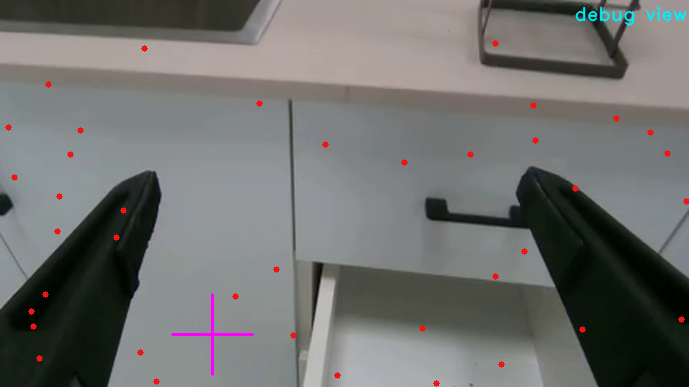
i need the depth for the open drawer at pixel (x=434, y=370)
653 millimeters
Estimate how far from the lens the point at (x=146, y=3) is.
818 millimeters
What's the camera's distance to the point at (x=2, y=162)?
502 millimeters
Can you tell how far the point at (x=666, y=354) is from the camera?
80 millimeters
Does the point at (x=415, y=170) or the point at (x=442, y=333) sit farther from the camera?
The point at (x=442, y=333)
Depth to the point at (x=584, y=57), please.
449 millimeters
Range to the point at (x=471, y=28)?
504 millimeters
